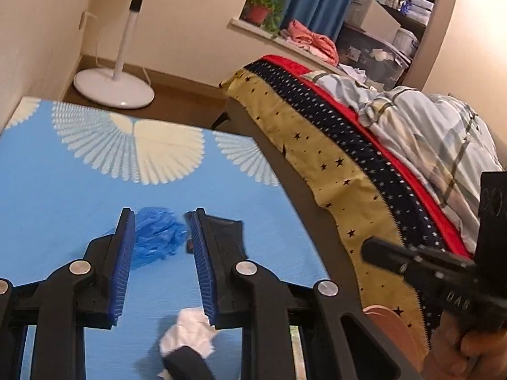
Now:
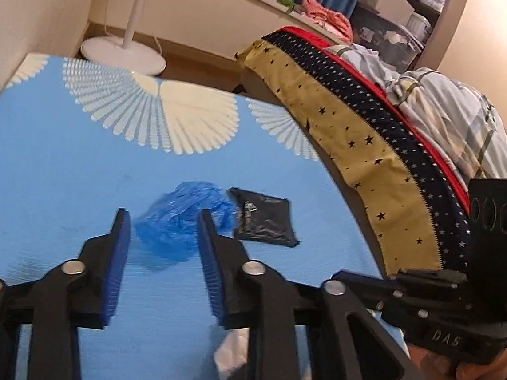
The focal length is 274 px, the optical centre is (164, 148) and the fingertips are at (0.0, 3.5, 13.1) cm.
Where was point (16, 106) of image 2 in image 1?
[13, 145]
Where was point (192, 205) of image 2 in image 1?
[146, 225]
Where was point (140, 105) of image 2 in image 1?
[116, 143]
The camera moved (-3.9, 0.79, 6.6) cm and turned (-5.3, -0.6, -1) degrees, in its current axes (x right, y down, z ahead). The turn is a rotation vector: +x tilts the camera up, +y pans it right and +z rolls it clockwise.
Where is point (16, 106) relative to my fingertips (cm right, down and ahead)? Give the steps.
Same point in image 1: (13, 145)
Lens distortion: too large to triangulate
Depth by eye ≈ 26.3 cm
Right of the camera ≈ -16.0 cm
Down from the camera ≈ -4.5 cm
Offset = (right, down, depth) - fingertips = (-16.0, -4.5, 26.3) - (0.0, 3.5, 13.1) = (-16.0, -8.0, 13.2) cm
Would closing now pinch that exact spot? no
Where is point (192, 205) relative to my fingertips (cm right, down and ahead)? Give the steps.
Same point in image 1: (146, 225)
Lens distortion: small
Corrected for the turn = (146, 225) rotated by (5.3, 0.6, 1) degrees = (148, 198)
Disparity in x = 148 - 192 = -44 px
Pixels from centre = 148 - 164 = -16 px
Depth = (focal length * move right - pixels from centre * move ahead) / disparity = (274 * (-3.9) - (-16) * 6.6) / (-44) = (-1068.6 - (-105.6)) / (-44) = -963 / (-44) = 21.9 cm
Right of the camera ≈ 2.3 cm
Down from the camera ≈ 4.7 cm
Offset = (right, down, depth) - fingertips = (2.3, 4.7, 21.9) - (0.0, 3.5, 13.1) = (2.3, 1.2, 8.8) cm
Would closing now pinch that exact spot? no
